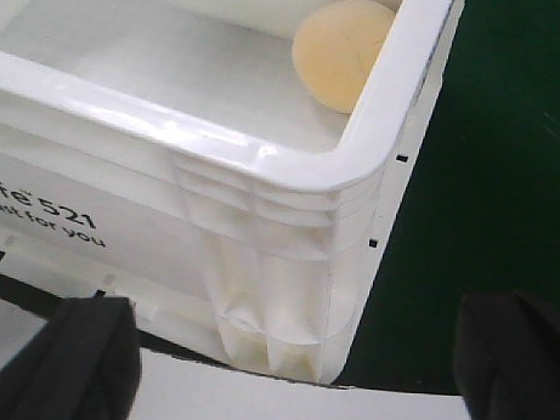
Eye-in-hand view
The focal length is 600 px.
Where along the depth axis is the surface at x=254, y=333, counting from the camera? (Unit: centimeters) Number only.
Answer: 29.5
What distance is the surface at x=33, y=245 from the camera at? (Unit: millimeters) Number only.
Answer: 387
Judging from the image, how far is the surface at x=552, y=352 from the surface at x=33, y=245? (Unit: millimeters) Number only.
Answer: 354
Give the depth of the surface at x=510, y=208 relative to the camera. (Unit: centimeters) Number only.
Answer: 41.0
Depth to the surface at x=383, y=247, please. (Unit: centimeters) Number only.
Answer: 39.4
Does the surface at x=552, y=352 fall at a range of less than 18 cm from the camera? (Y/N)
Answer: Y
